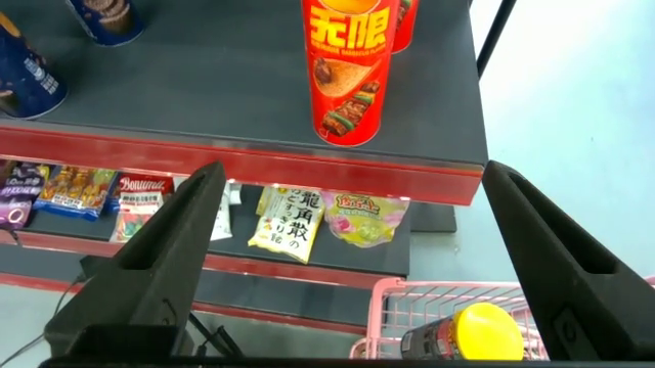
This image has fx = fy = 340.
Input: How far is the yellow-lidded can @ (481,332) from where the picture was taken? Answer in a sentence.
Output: The yellow-lidded can @ (481,332) lies at roughly 0.341 meters from the camera.
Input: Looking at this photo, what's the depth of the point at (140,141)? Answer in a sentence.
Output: The distance from the camera to the point at (140,141) is 0.333 meters.
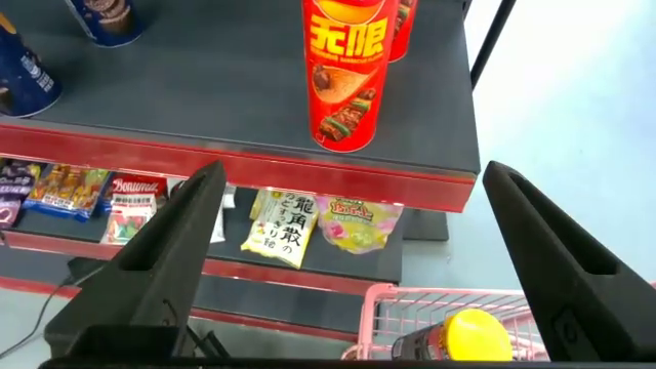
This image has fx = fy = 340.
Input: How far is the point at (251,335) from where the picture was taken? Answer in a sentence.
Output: The point at (251,335) lies at roughly 1.077 meters from the camera.
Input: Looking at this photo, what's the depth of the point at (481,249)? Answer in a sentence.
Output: The distance from the camera to the point at (481,249) is 1.232 meters.
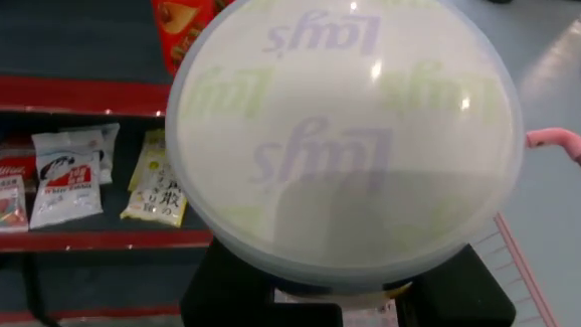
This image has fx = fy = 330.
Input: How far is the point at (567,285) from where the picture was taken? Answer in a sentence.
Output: The point at (567,285) lies at roughly 1.403 meters from the camera.
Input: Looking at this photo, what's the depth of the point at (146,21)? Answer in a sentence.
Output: The distance from the camera to the point at (146,21) is 0.498 meters.
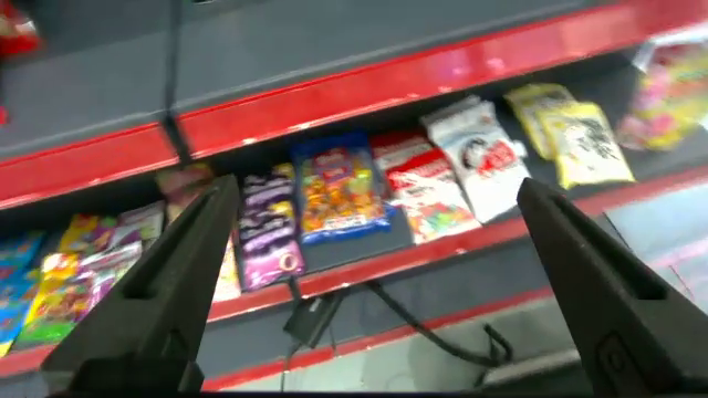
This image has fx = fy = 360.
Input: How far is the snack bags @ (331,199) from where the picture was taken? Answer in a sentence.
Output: The snack bags @ (331,199) lies at roughly 0.685 meters from the camera.
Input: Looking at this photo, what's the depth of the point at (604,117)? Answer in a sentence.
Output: The distance from the camera to the point at (604,117) is 0.732 meters.
